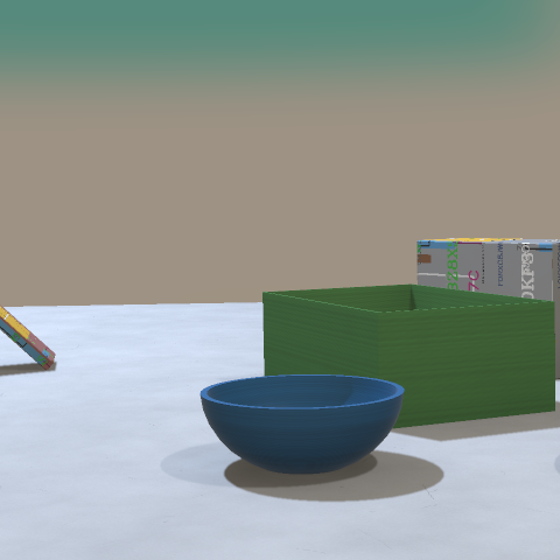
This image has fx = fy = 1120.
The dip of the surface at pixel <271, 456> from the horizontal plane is 46 deg.
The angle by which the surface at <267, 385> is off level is 81 deg.
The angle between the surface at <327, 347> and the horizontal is 90 deg.
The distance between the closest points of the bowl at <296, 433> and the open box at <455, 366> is 4 cm.
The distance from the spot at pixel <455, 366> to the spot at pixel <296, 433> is 16 cm.
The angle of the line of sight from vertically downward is 86 deg.
